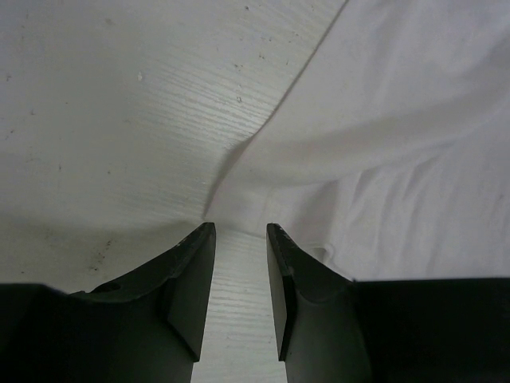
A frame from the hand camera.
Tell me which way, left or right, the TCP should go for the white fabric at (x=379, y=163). right
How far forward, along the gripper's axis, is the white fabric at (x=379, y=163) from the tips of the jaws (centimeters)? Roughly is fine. about 7 cm
